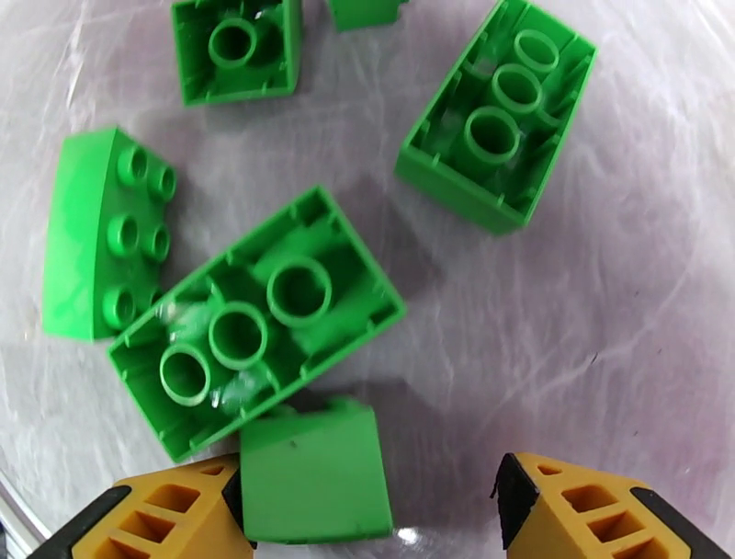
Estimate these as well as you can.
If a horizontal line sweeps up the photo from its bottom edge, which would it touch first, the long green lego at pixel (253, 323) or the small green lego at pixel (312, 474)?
The small green lego
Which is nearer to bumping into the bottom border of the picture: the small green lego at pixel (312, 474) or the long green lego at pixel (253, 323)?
The small green lego
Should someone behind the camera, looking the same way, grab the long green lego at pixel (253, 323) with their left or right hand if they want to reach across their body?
Right
